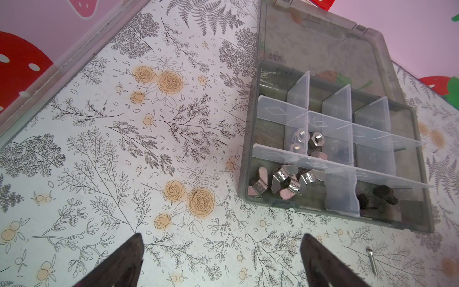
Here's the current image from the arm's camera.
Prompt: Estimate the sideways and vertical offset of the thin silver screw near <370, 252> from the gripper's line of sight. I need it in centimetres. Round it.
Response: 23 cm right; 17 cm down.

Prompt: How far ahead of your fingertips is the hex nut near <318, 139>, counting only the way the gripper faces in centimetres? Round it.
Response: Approx. 19 cm.

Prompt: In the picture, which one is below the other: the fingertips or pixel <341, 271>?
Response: Pixel <341, 271>.

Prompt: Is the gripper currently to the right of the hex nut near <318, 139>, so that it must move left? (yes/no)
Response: No.

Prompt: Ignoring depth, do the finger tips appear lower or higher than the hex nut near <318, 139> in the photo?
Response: Lower.

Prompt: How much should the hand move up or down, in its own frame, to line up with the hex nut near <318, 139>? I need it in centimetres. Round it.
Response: 2 cm down.

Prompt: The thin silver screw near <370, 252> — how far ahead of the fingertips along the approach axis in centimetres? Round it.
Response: Approx. 10 cm.

